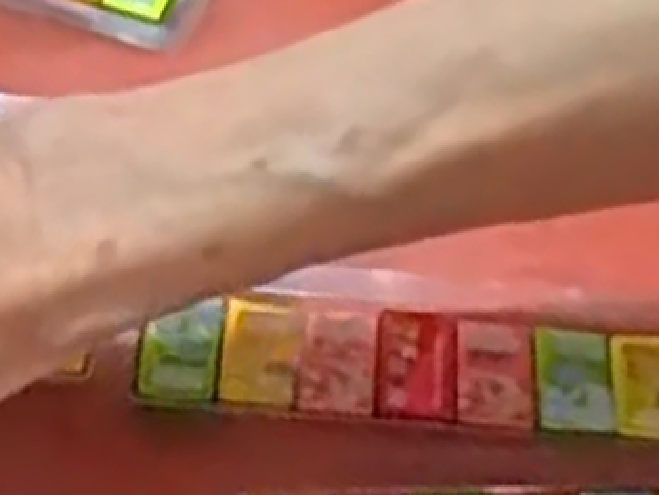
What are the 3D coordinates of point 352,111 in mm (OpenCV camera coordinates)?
(4, -24, 275)

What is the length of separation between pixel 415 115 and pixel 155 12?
0.478ft

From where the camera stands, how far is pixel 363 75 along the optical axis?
10.90 inches

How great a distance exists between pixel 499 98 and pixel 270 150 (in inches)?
1.65

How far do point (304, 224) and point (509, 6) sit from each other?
54 mm

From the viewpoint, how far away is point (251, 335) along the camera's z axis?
33.5cm

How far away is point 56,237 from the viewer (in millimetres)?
277

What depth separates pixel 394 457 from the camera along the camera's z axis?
324mm

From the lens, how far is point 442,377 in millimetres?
333

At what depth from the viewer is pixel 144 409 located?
324mm

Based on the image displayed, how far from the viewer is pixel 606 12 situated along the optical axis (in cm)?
26.7

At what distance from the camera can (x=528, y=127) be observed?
0.269m

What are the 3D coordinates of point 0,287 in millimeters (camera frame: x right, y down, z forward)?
(-59, 7, 274)

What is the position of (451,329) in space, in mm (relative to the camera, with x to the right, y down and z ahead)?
(27, 18, 340)

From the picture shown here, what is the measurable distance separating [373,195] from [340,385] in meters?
0.069

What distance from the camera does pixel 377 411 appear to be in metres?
0.327

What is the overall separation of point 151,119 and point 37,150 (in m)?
0.022
